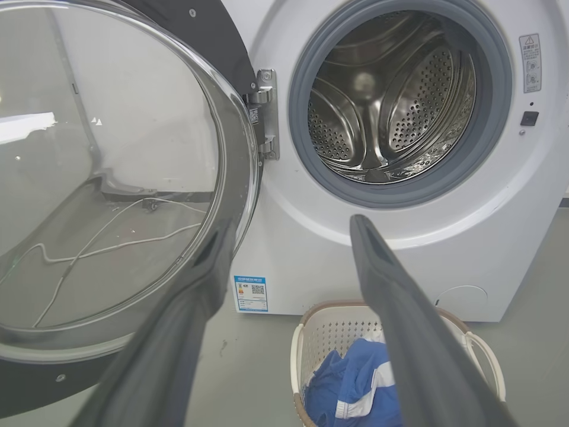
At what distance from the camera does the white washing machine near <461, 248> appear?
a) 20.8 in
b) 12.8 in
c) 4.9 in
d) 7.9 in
a
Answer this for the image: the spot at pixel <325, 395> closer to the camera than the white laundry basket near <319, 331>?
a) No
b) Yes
b
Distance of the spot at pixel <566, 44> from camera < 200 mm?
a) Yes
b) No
b
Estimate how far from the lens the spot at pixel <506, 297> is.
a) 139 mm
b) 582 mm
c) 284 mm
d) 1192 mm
b
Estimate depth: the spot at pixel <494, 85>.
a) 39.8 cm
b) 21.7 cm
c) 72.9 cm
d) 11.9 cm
a
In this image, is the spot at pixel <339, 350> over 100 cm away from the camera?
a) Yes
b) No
b
